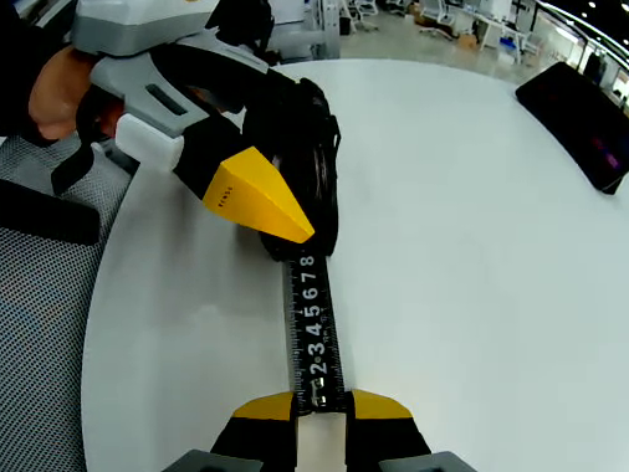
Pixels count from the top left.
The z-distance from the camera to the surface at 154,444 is 4 inches.
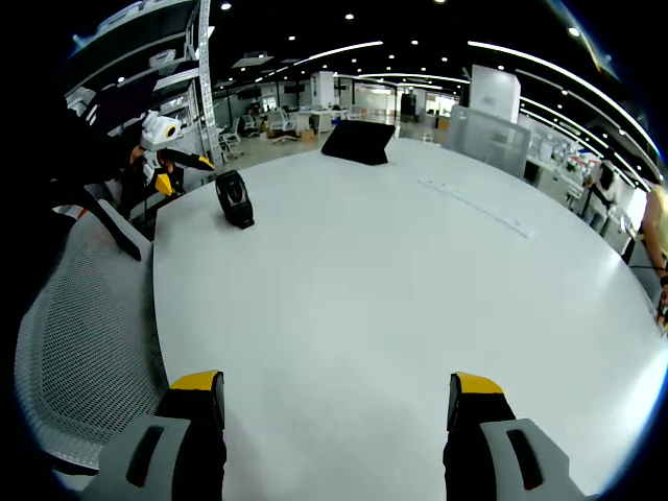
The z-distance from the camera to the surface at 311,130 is 151 inches.
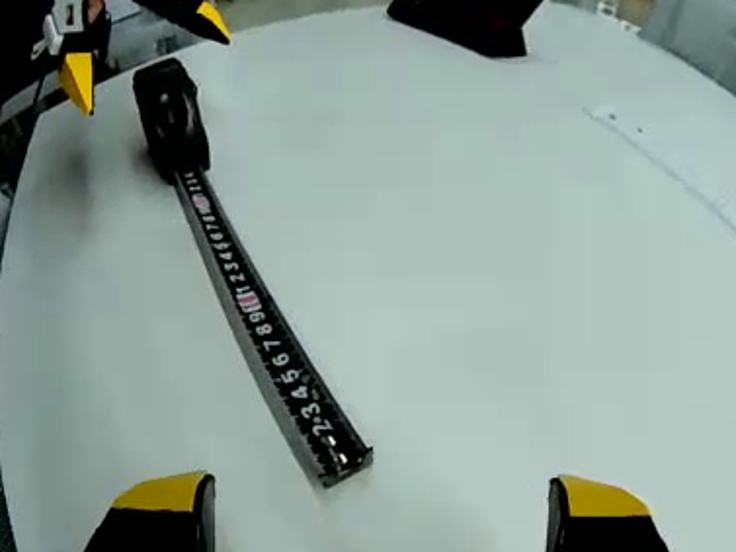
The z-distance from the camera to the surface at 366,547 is 6 inches.
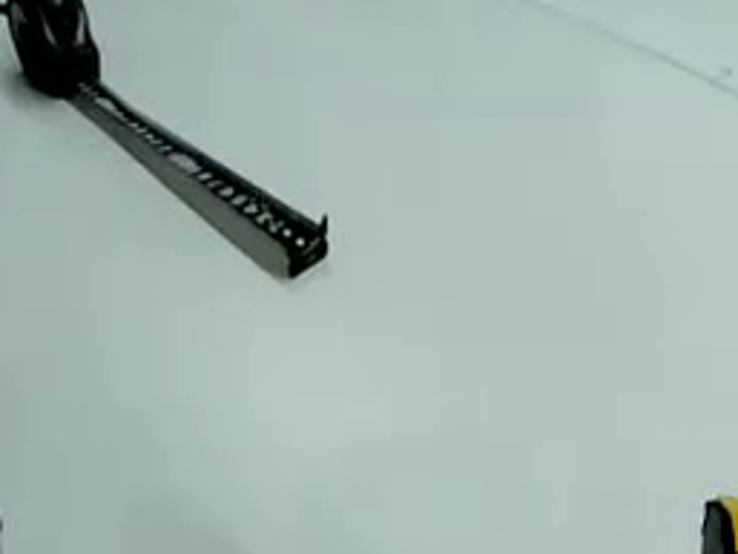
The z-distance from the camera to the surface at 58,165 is 13 inches.
